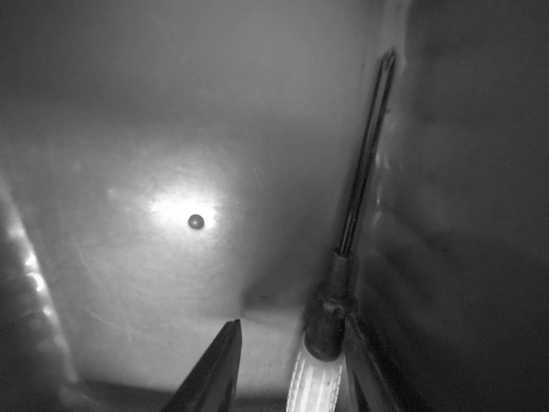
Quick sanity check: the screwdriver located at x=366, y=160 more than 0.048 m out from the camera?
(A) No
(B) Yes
B
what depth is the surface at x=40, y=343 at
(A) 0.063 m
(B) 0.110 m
B
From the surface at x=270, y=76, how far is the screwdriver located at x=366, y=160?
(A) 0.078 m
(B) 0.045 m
B
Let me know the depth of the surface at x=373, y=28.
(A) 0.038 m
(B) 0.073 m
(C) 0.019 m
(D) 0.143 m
B
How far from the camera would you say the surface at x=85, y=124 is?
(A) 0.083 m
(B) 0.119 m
A
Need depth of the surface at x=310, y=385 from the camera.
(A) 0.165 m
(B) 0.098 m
B
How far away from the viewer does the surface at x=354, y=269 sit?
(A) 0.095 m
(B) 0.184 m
A
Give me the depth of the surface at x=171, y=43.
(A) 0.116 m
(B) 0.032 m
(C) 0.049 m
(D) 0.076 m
D
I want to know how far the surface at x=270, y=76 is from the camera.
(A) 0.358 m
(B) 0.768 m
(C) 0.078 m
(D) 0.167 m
C
